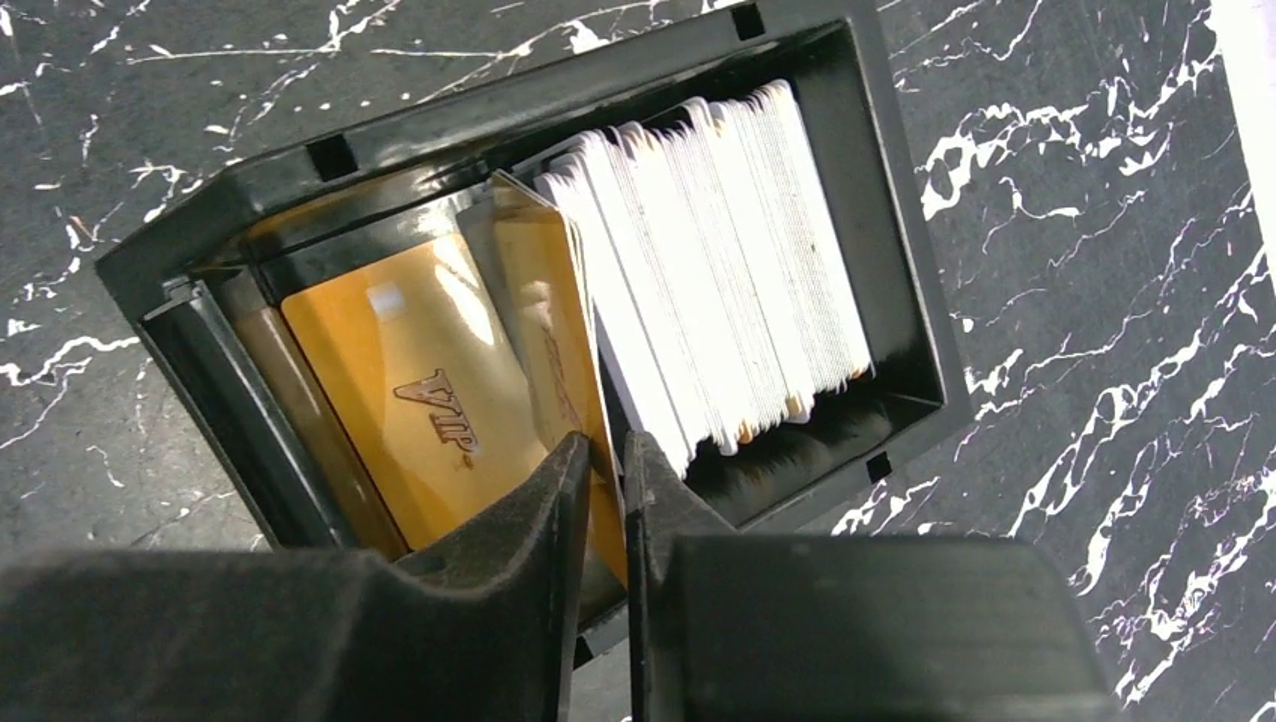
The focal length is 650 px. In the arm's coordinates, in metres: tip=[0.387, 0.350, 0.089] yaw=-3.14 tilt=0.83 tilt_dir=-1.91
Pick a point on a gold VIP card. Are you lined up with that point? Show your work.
Gold VIP card: at (396, 327)
Going straight down, the gripper lands at: (604, 444)
Offset right in the picture ~ -0.044 m
Offset up in the picture ~ 0.026 m
Picture right, in the arm's axes = (cos(yaw), sin(yaw)) = (cos(-3.14), sin(-3.14)) = (-1.000, -0.002)
Picture up, in the arm's axes = (-sin(yaw), cos(yaw)) = (0.002, -1.000)
Move = offset right * picture right + offset up * picture up = -0.044 * (-1.000, -0.002) + 0.026 * (0.002, -1.000) = (0.044, -0.026) m
Target = tip + move = (0.387, 0.350) + (0.044, -0.026) = (0.431, 0.324) m
Length of the move = sqrt(0.044**2 + (-0.026)**2) = 0.051 m
Lined up (within 0.02 m)? 0.051 >= 0.02, so no
